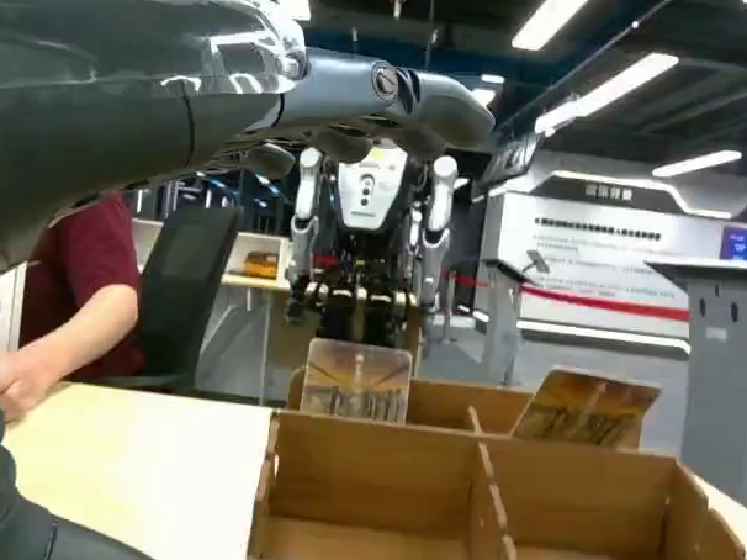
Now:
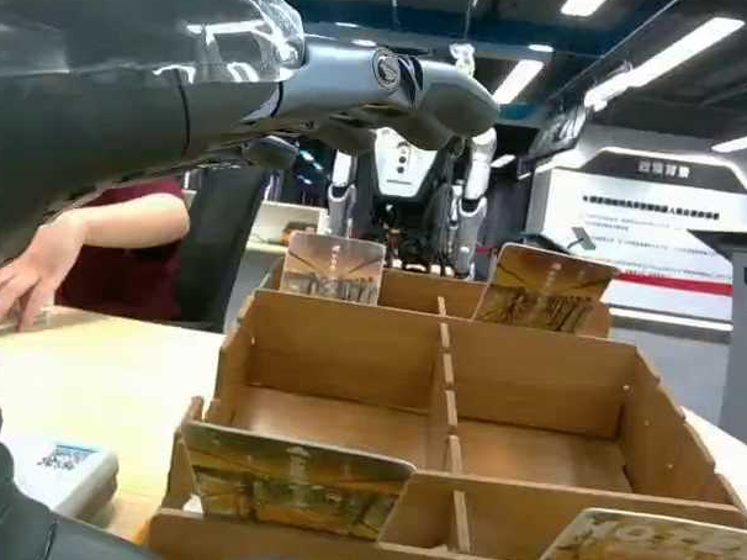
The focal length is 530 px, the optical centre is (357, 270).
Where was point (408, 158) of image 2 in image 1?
[372, 190]
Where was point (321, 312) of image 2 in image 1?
[353, 436]
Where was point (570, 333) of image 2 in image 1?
[610, 448]
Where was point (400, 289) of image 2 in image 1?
[427, 398]
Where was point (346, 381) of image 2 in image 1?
[379, 507]
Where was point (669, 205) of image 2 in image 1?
[615, 226]
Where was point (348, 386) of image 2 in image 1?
[381, 512]
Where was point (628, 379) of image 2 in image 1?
[669, 491]
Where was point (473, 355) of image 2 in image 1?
[516, 477]
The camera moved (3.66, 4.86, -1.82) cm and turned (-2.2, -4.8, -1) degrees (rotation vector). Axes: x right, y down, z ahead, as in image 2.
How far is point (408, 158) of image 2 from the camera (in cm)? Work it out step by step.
Same point in image 1: (372, 190)
Lens distortion: small
Without the rotation = (372, 190) rotated by (2.2, 4.8, 1) degrees = (418, 169)
Disparity in y = 169 - 158 = 11 px
Pixels from centre = 169 - 270 = -101 px
Depth = (focal length * move down - pixels from centre * move ahead) / disparity = (530 * 4.86 - (-101) * (-1.82)) / 11 = (2575.8 - 183.82) / 11 = 2391.98 / 11 = 217.5 cm
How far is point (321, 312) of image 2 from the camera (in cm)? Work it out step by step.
Same point in image 1: (353, 436)
Lens distortion: small
Without the rotation = (353, 436) rotated by (2.2, 4.8, 1) degrees = (395, 415)
Disparity in y = 415 - 312 = 103 px
Pixels from centre = 415 - 270 = 145 px
Depth = (focal length * move down - pixels from centre * move ahead) / disparity = (530 * 4.86 - 145 * (-1.82)) / 103 = (2575.8 - (-263.9)) / 103 = 2839.7 / 103 = 27.6 cm
